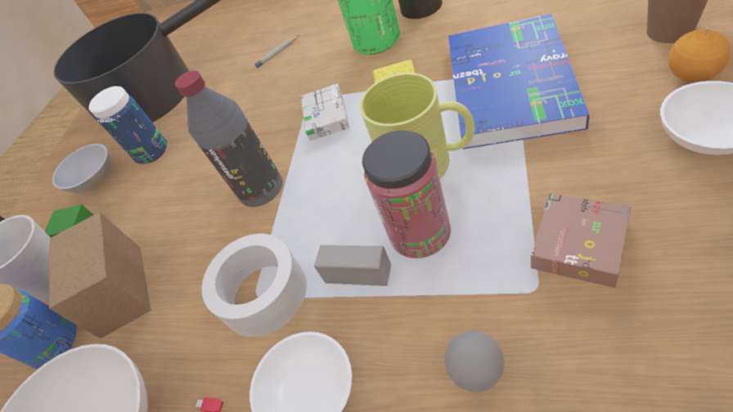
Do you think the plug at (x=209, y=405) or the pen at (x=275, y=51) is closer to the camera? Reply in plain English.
Of the pen at (x=275, y=51) and the plug at (x=209, y=405), the one nearer the lens is the plug.
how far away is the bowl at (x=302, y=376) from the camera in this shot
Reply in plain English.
The estimated depth of the bowl at (x=302, y=376) from the camera is 49.9cm.
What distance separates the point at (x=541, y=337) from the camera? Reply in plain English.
The estimated depth of the point at (x=541, y=337) from the camera is 46.4cm.
